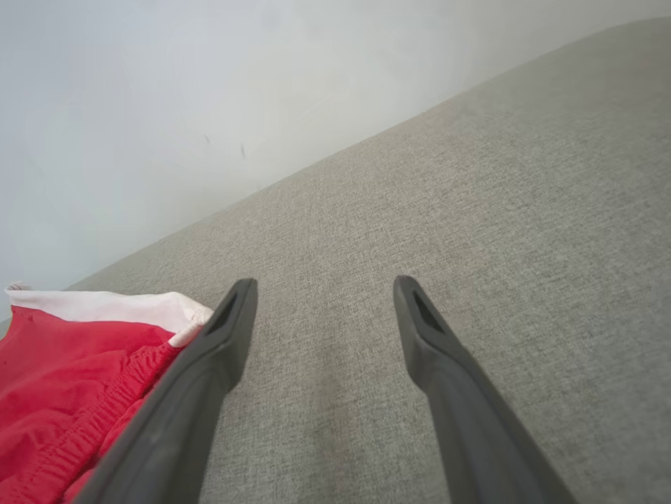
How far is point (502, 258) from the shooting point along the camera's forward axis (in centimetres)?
14.5

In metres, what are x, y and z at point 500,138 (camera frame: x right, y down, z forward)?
(0.101, -0.070, 0.215)

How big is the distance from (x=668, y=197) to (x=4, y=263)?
784mm

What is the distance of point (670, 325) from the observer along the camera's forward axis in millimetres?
102

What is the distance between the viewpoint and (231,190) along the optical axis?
50.0 cm

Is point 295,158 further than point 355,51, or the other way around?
point 295,158

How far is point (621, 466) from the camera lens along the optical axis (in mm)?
84

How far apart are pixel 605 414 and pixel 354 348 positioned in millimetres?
86

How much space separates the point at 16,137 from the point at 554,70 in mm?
601

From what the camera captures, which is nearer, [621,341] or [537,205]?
[621,341]

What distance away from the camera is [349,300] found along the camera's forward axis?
0.163m

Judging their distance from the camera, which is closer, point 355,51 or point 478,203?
point 478,203

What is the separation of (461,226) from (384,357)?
0.077 metres

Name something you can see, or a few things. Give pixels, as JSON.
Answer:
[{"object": "gathered waistband", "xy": [98, 414]}]

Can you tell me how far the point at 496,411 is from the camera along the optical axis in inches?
2.48

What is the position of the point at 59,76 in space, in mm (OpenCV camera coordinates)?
(-320, -204, 404)

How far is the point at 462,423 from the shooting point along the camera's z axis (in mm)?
63

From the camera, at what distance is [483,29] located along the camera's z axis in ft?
1.289
